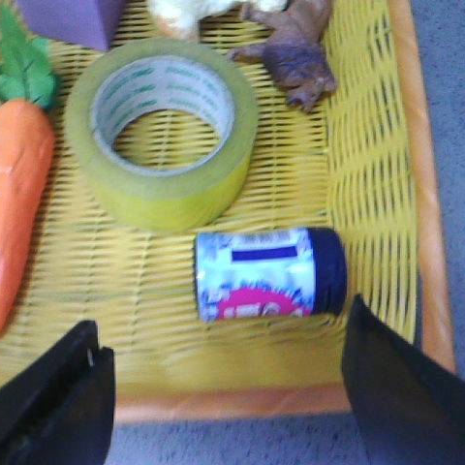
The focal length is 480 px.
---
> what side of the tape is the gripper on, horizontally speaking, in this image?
Right
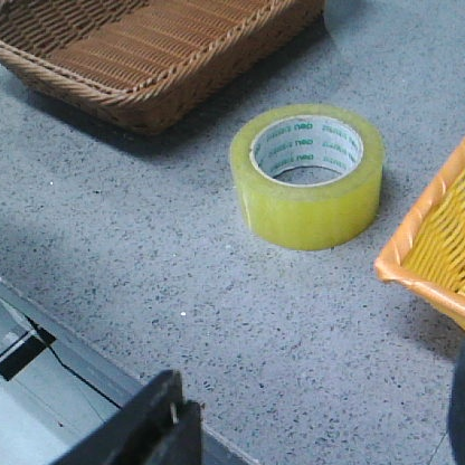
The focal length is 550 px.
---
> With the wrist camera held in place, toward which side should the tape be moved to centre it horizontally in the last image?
Left
